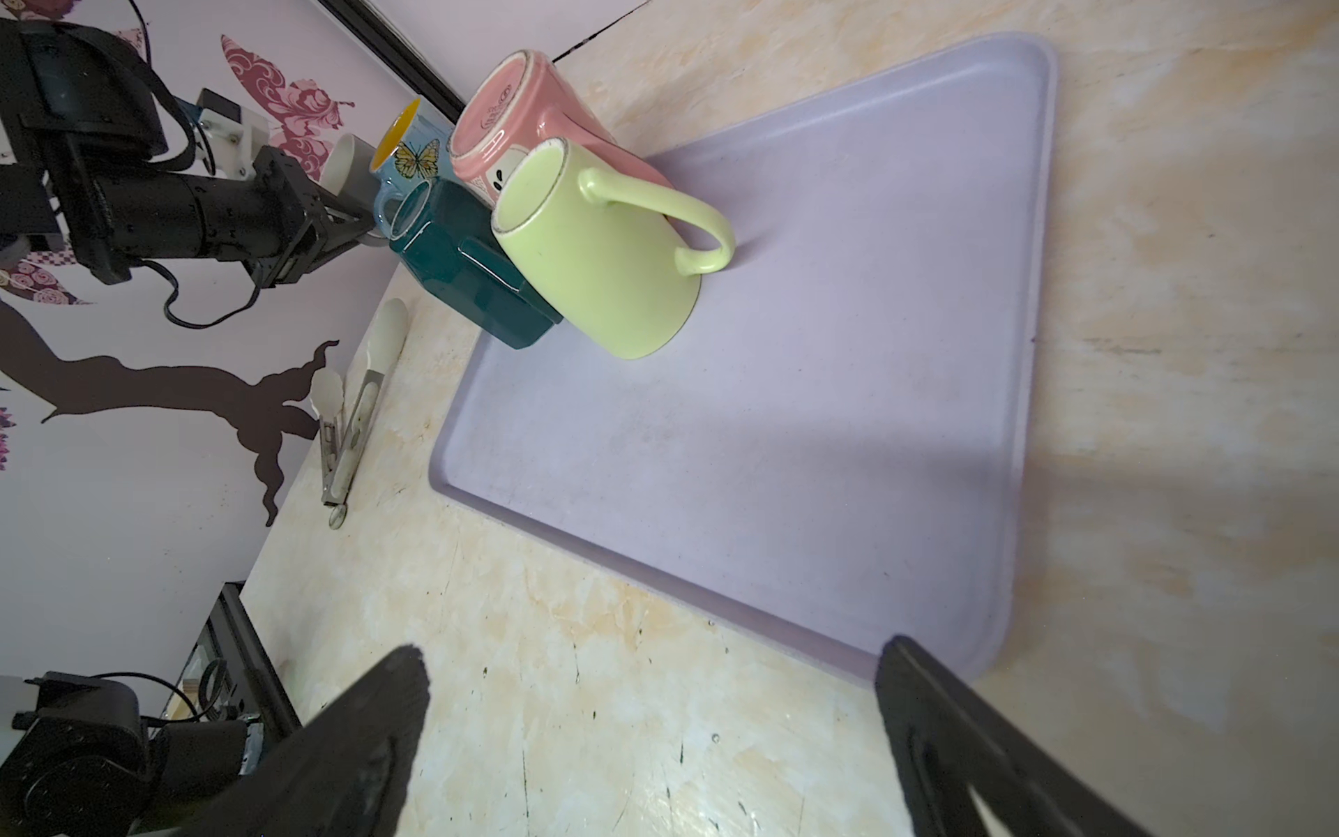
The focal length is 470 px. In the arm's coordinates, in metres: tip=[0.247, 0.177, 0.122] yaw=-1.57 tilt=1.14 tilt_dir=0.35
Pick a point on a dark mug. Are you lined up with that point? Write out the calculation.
Dark mug: pixel (443, 242)
Spot straight below the gripper: (836, 694)
Error right in the image ≈ -0.173 m
Error up in the image ≈ 0.236 m
Image right, in the arm's axes = (cos(yaw), sin(yaw)) = (cos(-1.57), sin(-1.57)) = (0.001, -1.000)
Image up, in the arm's axes = (-sin(yaw), cos(yaw)) = (1.000, 0.001)
Move = error right * image right + error up * image up = -0.173 * (0.001, -1.000) + 0.236 * (1.000, 0.001) = (0.236, 0.173) m
Goal = tip + move = (0.247, 0.177) + (0.236, 0.173) = (0.483, 0.350) m
Length of the move = sqrt(0.236^2 + 0.173^2) = 0.293 m
Lined up (within 0.02 m)? 0.293 >= 0.02, so no
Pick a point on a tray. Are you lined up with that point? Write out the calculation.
Tray: pixel (783, 469)
Spot straight below the gripper: (836, 694)
Error right in the image ≈ -0.006 m
Error up in the image ≈ 0.083 m
Image right, in the arm's axes = (cos(yaw), sin(yaw)) = (cos(-1.57), sin(-1.57)) = (0.001, -1.000)
Image up, in the arm's axes = (-sin(yaw), cos(yaw)) = (1.000, 0.001)
Move = error right * image right + error up * image up = -0.006 * (0.001, -1.000) + 0.083 * (1.000, 0.001) = (0.083, 0.006) m
Goal = tip + move = (0.247, 0.177) + (0.083, 0.006) = (0.330, 0.183) m
Length of the move = sqrt(0.083^2 + 0.006^2) = 0.083 m
Lined up (within 0.02 m)? 0.083 >= 0.02, so no
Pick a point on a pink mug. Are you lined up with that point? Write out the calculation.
Pink mug: pixel (523, 109)
Spot straight below the gripper: (836, 694)
Error right in the image ≈ -0.081 m
Error up in the image ≈ 0.259 m
Image right, in the arm's axes = (cos(yaw), sin(yaw)) = (cos(-1.57), sin(-1.57)) = (0.001, -1.000)
Image up, in the arm's axes = (-sin(yaw), cos(yaw)) = (1.000, 0.001)
Move = error right * image right + error up * image up = -0.081 * (0.001, -1.000) + 0.259 * (1.000, 0.001) = (0.259, 0.081) m
Goal = tip + move = (0.247, 0.177) + (0.259, 0.081) = (0.506, 0.258) m
Length of the move = sqrt(0.259^2 + 0.081^2) = 0.271 m
Lined up (within 0.02 m)? 0.271 >= 0.02, so no
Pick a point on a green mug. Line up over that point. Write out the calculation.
Green mug: pixel (583, 231)
Spot straight below the gripper: (836, 694)
Error right in the image ≈ -0.057 m
Error up in the image ≈ 0.181 m
Image right, in the arm's axes = (cos(yaw), sin(yaw)) = (cos(-1.57), sin(-1.57)) = (0.001, -1.000)
Image up, in the arm's axes = (-sin(yaw), cos(yaw)) = (1.000, 0.001)
Move = error right * image right + error up * image up = -0.057 * (0.001, -1.000) + 0.181 * (1.000, 0.001) = (0.181, 0.057) m
Goal = tip + move = (0.247, 0.177) + (0.181, 0.057) = (0.428, 0.234) m
Length of the move = sqrt(0.181^2 + 0.057^2) = 0.190 m
Lined up before moving (within 0.02 m)? 0.190 >= 0.02, so no
